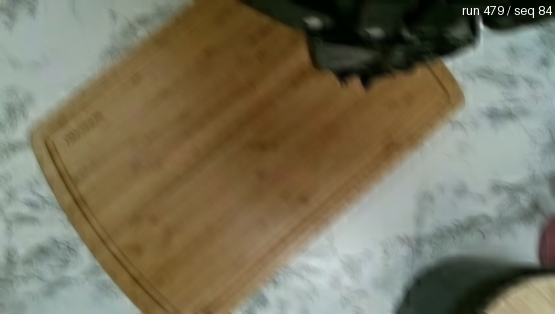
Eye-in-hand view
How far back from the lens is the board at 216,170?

43.4 centimeters

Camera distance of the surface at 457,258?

42.6 centimeters

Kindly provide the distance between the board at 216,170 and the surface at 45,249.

19.7 centimeters

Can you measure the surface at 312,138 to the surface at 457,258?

19.8 centimeters

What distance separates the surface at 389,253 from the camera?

42.8 centimeters

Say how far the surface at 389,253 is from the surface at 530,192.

16.7 centimeters

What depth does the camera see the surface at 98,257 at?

42.3 centimeters

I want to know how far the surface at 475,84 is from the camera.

46.1 centimeters

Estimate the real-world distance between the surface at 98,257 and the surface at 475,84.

45.3 centimeters

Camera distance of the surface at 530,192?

43.7 centimeters

